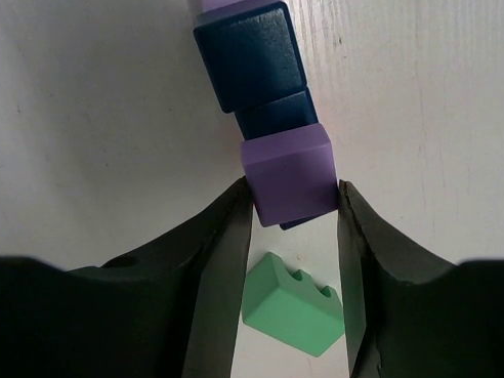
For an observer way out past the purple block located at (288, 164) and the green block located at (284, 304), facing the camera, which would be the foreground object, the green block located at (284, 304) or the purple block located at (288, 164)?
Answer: the green block
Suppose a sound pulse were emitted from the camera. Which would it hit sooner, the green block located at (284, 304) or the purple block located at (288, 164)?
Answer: the purple block
